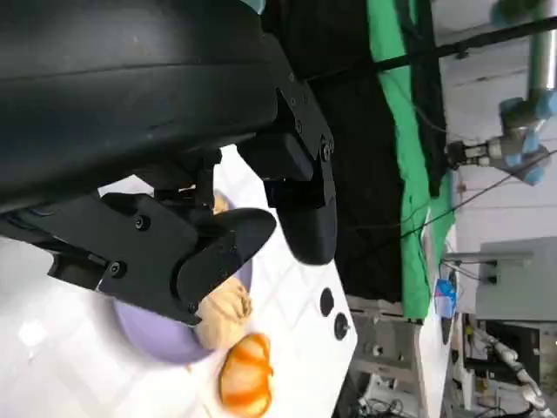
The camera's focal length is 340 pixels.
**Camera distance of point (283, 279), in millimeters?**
Close to 571 mm.

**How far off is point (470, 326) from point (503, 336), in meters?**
0.314 m

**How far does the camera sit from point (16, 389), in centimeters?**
Estimated at 25.3 cm.

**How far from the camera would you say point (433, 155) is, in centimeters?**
Its depth is about 119.2 cm.

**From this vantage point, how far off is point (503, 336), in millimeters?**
It's about 2336 mm away.

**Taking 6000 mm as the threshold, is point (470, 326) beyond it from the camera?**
No.

